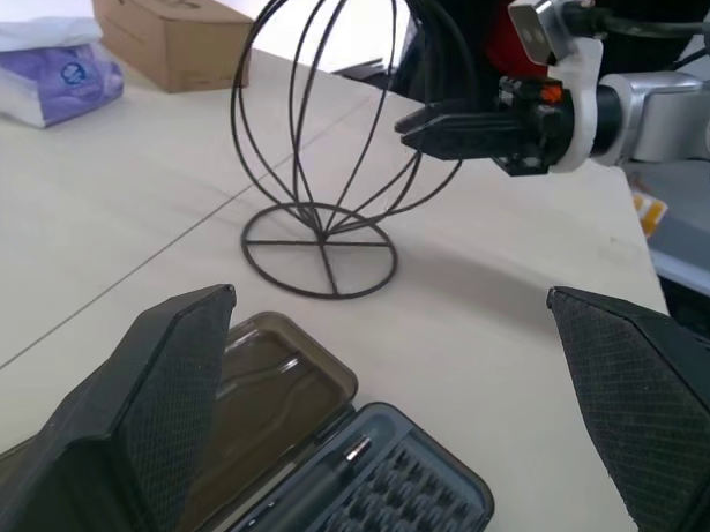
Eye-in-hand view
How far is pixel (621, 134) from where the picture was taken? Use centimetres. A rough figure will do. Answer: Somewhere near 30 centimetres.
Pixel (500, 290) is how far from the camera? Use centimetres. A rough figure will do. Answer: That's 37 centimetres.
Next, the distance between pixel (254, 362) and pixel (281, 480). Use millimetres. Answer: I get 73 millimetres.
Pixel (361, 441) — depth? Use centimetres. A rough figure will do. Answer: About 22 centimetres.
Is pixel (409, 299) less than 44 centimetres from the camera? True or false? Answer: True
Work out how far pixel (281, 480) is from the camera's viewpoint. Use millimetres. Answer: It's roughly 202 millimetres from the lens.
